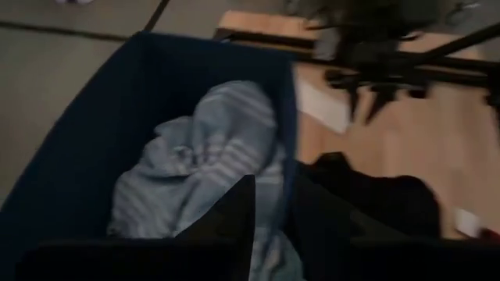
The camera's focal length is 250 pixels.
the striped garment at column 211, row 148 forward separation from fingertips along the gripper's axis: 10.2 inches.
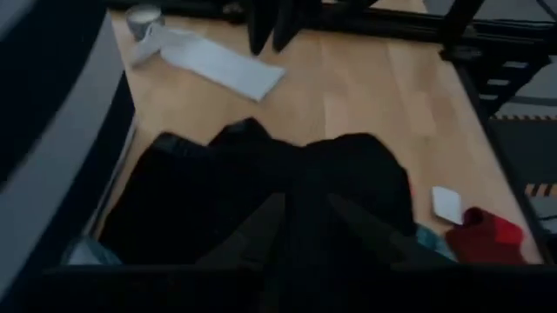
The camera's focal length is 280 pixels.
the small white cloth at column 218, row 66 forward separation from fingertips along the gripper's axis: 16.0 inches.
